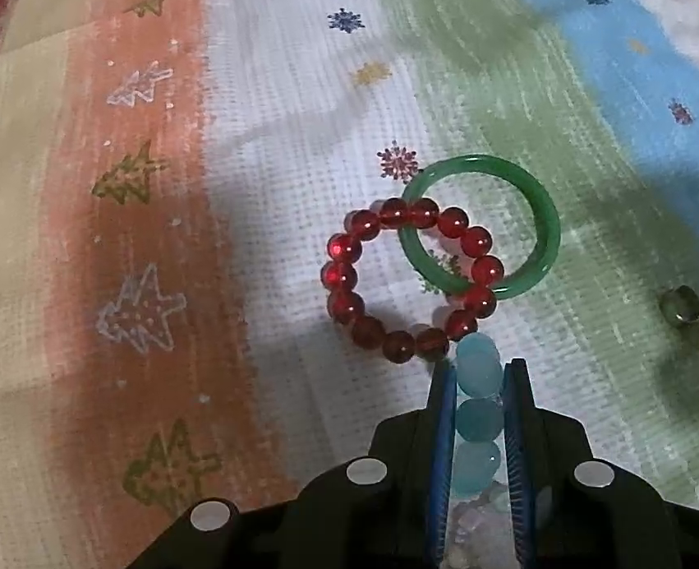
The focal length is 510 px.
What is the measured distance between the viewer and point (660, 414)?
185mm

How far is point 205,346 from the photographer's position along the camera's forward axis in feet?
0.65

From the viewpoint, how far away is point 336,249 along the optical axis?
21.6 cm

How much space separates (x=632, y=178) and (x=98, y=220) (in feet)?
0.91

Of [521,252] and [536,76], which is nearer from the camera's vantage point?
[521,252]

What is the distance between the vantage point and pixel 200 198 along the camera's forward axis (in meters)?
0.23

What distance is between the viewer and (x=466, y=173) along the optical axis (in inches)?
9.32

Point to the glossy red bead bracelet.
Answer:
(413, 280)

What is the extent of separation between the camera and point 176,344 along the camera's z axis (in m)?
0.20

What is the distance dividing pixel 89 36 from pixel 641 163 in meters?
0.36

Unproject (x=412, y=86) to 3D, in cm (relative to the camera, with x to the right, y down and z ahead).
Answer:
(3.1, -10.8, 26.0)

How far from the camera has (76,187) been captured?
229 millimetres

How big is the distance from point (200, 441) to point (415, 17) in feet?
0.88

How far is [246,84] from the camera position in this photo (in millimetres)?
257

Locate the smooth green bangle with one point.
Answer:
(480,224)

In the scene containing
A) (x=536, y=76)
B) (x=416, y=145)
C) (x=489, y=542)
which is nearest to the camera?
(x=489, y=542)

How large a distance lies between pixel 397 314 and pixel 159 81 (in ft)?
0.62

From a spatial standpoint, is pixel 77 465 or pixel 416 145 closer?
pixel 77 465

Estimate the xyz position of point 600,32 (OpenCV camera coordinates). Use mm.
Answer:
(168, -179, 290)
